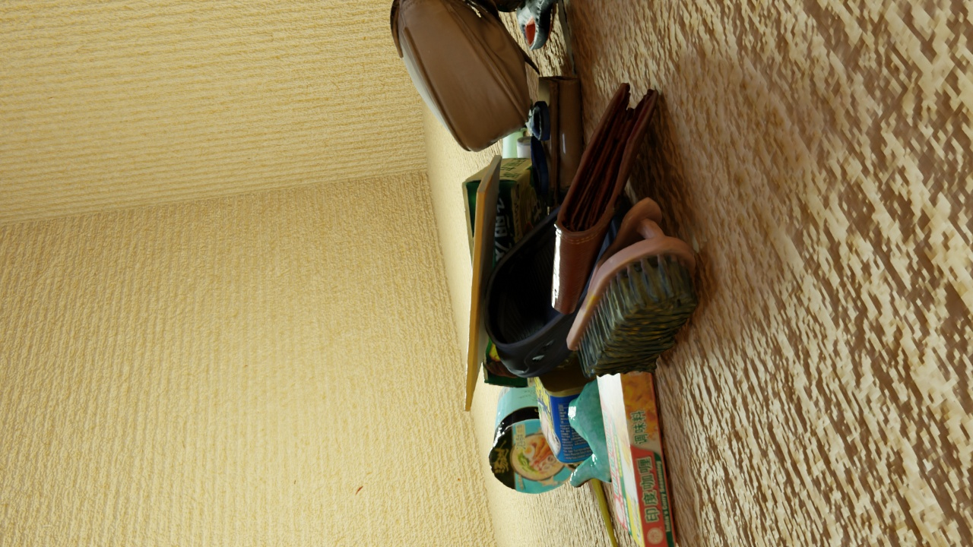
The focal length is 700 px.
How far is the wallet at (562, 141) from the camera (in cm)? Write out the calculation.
Opposite edges: (549, 76), (559, 203)
Physical size ≈ 11.9 cm
Size in the image = √((559 − 549)² + (203 − 76)²) = 127 px
Depth = focal length × physical size ÷ size in the image = 700 × 11.9 ÷ 127 = 65.6 cm
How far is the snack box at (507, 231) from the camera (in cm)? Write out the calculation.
Opposite edges: (498, 156), (521, 386)
Physical size ≈ 26.0 cm
Size in the image = √((521 − 498)² + (386 − 156)²) = 231 px
Depth = focal length × physical size ÷ size in the image = 700 × 26.0 ÷ 231 = 78.8 cm
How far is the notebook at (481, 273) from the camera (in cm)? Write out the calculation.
Opposite edges: (492, 158), (469, 410)
Physical size ≈ 23.8 cm
Size in the image = √((492 − 469)² + (410 − 158)²) = 253 px
Depth = focal length × physical size ÷ size in the image = 700 × 23.8 ÷ 253 = 65.8 cm
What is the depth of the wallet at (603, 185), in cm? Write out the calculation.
Opposite edges: (647, 90), (560, 311)
Physical size ≈ 15.4 cm
Size in the image = √((647 − 560)² + (311 − 90)²) = 238 px
Depth = focal length × physical size ÷ size in the image = 700 × 15.4 ÷ 238 = 45.3 cm
